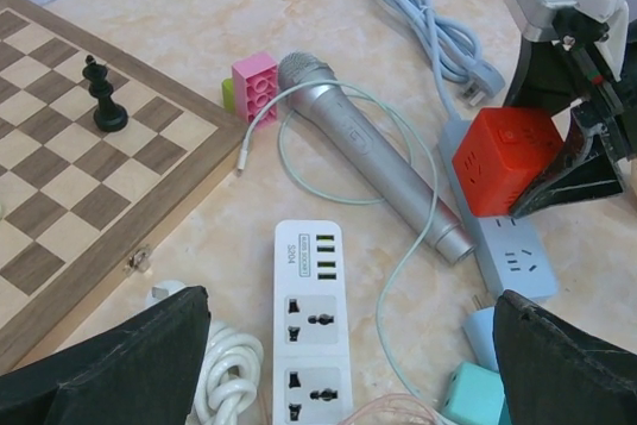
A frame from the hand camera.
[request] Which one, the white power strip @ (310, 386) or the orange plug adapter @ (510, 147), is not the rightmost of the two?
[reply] the white power strip
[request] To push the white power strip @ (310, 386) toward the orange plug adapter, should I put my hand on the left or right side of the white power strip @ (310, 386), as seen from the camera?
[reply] left
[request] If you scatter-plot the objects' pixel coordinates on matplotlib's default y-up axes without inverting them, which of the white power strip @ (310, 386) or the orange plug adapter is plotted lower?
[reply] the orange plug adapter
